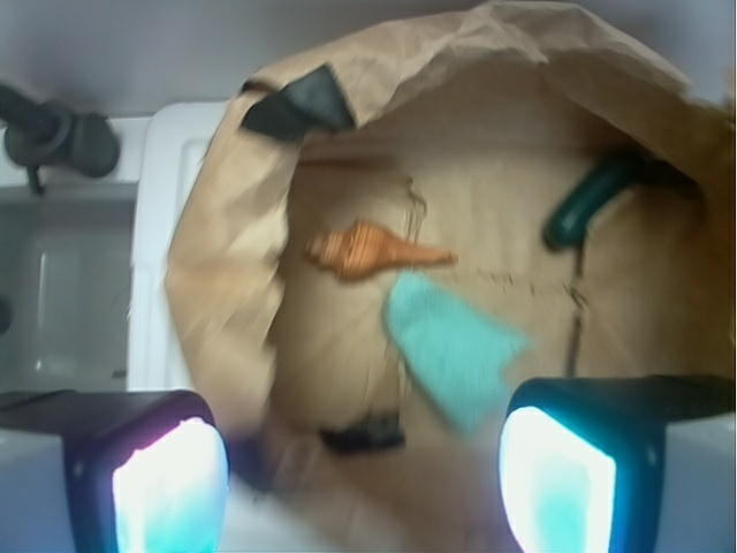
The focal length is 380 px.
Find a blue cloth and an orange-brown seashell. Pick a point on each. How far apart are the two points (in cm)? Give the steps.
Blue cloth: pixel (451, 349), depth: about 20.2 cm
Orange-brown seashell: pixel (369, 251), depth: about 20.7 cm
Difference across the image: about 6.9 cm
Depth difference = 20.7 - 20.2 = 0.5 cm
Distance = sqrt(difference across the image^2 + depth difference^2) = sqrt(6.9^2 + 0.5^2) = 6.9 cm
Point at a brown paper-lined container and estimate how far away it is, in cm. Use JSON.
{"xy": [219, 265], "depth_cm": 13.5}
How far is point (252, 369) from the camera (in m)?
0.12
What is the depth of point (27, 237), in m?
0.32
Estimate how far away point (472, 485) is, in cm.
21.3
